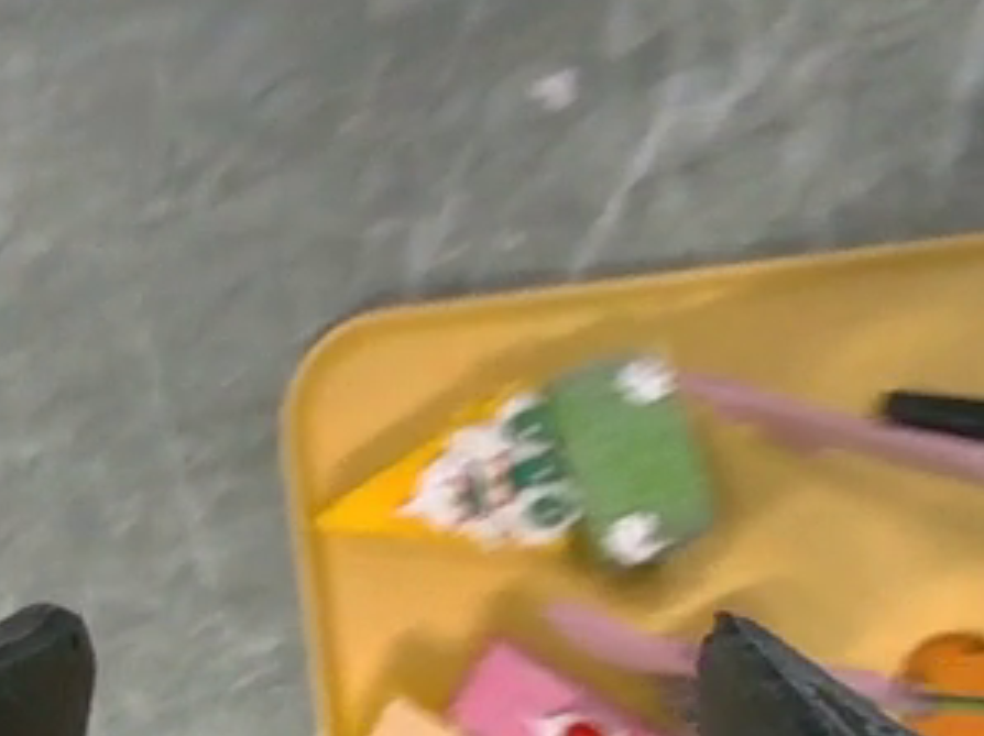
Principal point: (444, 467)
What would the coordinates of the green cake be in the camera's reference frame (x right, y up, z forward), in mm?
=> (48, 16, 391)
